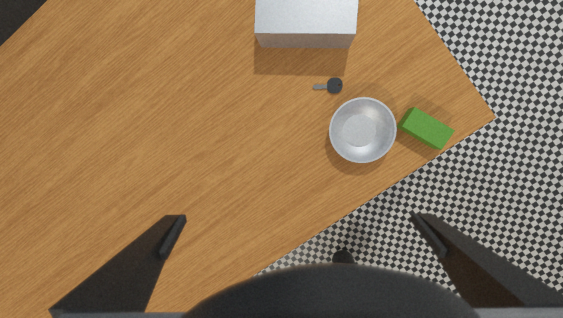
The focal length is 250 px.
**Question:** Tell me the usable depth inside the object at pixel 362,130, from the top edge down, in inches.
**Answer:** 0.8 inches

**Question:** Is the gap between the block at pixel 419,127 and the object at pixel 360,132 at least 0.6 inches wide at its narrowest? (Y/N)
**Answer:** N

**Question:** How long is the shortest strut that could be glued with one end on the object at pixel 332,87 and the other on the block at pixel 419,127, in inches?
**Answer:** 3.8 inches

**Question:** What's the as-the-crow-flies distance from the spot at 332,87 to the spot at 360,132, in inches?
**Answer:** 3.1 inches

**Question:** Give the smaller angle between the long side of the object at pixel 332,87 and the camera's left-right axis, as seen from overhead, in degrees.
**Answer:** 2°

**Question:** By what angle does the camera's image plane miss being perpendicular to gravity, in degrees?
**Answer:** 8°

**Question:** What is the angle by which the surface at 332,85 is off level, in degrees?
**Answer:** 0°

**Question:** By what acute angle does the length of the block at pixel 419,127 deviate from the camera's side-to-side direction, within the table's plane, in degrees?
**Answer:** 31°

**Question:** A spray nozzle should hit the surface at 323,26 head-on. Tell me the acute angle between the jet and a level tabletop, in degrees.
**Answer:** 90°

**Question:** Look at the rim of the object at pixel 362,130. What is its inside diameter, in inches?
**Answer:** 3.4 inches

